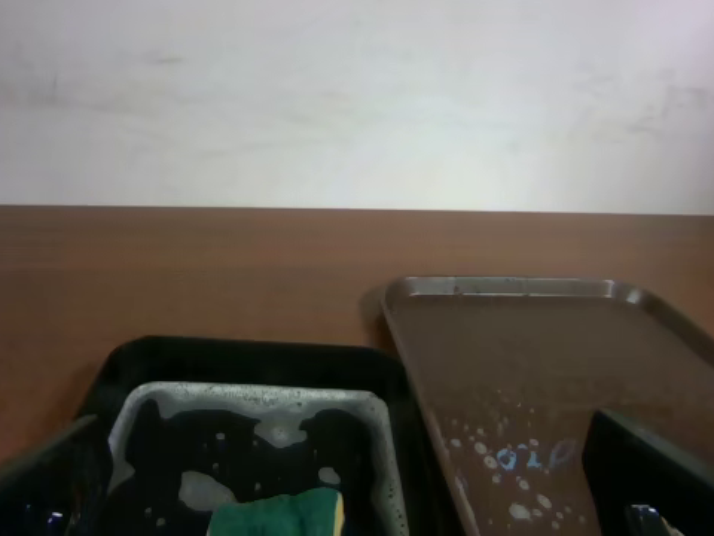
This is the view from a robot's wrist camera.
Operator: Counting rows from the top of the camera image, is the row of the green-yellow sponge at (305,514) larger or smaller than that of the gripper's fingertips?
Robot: The row number is larger for the green-yellow sponge at (305,514).
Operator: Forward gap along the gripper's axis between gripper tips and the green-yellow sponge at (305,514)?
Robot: Still 86 mm.
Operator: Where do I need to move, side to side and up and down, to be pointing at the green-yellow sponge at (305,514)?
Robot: Slide 22 mm left and 137 mm down.
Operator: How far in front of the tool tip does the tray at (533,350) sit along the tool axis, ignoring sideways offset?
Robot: The tray at (533,350) is 276 mm ahead.
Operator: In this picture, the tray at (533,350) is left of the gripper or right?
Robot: My answer: right.
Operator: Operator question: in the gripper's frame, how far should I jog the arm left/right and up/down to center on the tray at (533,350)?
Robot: Go 159 mm right and 177 mm down.
